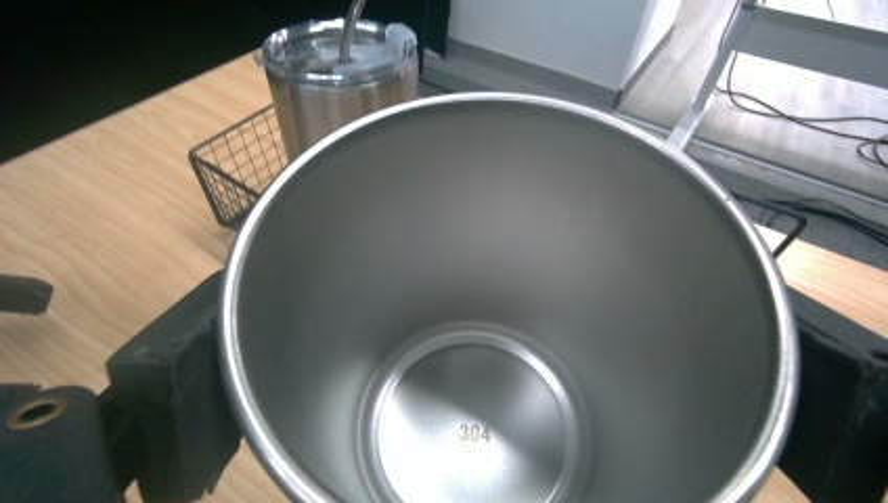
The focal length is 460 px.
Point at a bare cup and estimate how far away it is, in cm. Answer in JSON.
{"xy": [503, 315], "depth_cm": 11.4}
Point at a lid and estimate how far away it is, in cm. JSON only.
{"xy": [371, 57], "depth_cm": 25.6}
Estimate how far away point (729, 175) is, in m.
1.513
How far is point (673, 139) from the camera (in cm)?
157.4
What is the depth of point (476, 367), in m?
0.114
